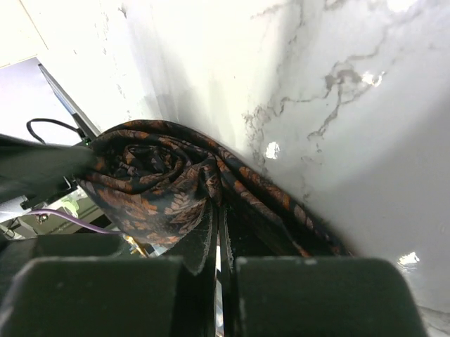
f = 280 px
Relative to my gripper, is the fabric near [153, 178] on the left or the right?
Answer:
Should be left.
